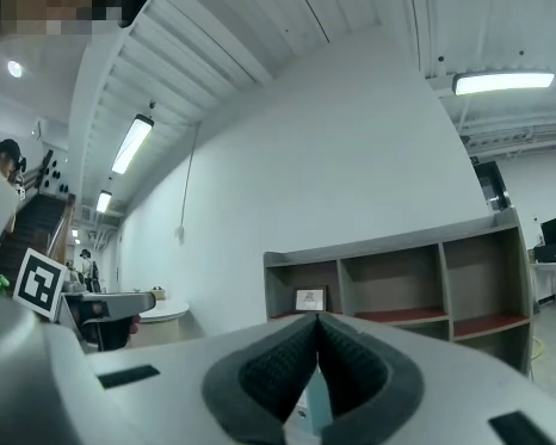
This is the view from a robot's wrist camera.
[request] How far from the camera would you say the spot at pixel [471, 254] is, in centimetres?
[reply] 36.5 centimetres
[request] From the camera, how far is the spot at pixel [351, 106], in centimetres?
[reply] 77.6 centimetres
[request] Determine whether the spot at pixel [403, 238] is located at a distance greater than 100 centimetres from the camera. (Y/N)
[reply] N
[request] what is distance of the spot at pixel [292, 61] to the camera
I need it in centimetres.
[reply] 117.1 centimetres
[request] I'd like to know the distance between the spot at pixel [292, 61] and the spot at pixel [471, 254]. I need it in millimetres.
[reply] 1699 millimetres
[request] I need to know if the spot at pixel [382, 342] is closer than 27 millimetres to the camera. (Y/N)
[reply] N
